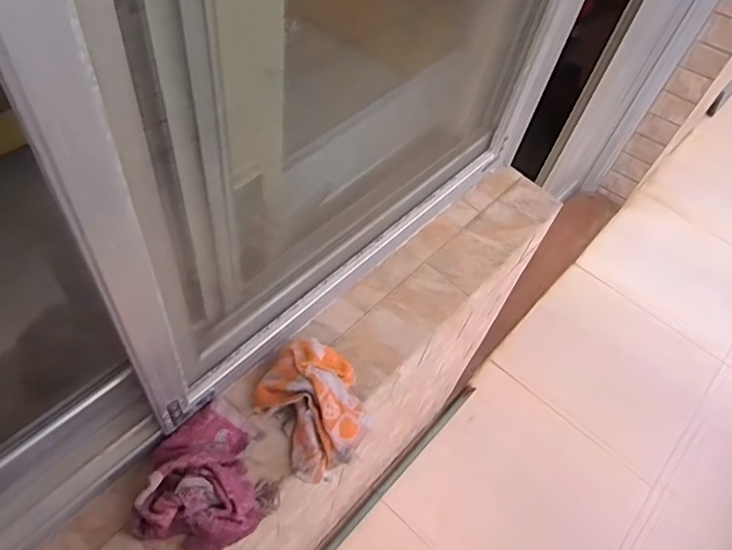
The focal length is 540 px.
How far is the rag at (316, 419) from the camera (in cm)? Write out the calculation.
Opposite edges: (281, 349), (349, 460)
Real size ≈ 16.2 cm
Size in the image = sqrt((349 - 281)^2 + (460 - 349)^2) = 130 px
Distance from the camera = focal length * real size / size in the image = 540 * 16.2 / 130 = 67.3 cm
